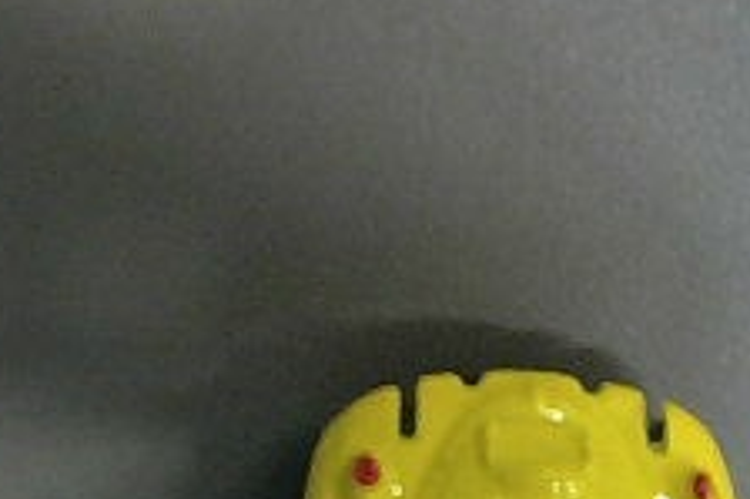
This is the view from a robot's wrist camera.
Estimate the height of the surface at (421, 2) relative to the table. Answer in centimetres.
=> 0.0
